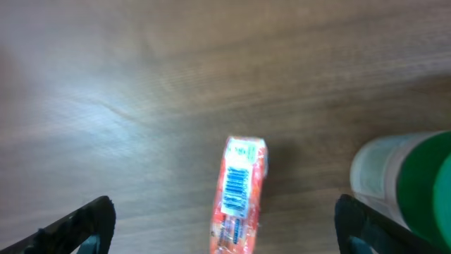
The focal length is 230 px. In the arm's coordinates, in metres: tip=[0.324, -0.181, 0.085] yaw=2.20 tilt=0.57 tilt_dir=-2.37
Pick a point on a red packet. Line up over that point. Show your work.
Red packet: pixel (243, 172)
Spot straight below the gripper: (230, 191)
Gap right in the picture ~ 0.007 m
Gap up in the picture ~ 0.011 m
Picture right, in the arm's axes = (cos(yaw), sin(yaw)) = (cos(2.20), sin(2.20)) = (-0.589, 0.808)
Picture up, in the arm's axes = (-sin(yaw), cos(yaw)) = (-0.808, -0.589)
Move = gap right * picture right + gap up * picture up = 0.007 * (-0.589, 0.808) + 0.011 * (-0.808, -0.589) = (-0.013, -0.001) m
Target = tip + move = (0.324, -0.181) + (-0.013, -0.001) = (0.311, -0.182) m
Distance to move = sqrt((-0.013)**2 + (-0.001)**2) = 0.013 m
Already lined up (within 0.02 m)? 0.013 < 0.02, so yes
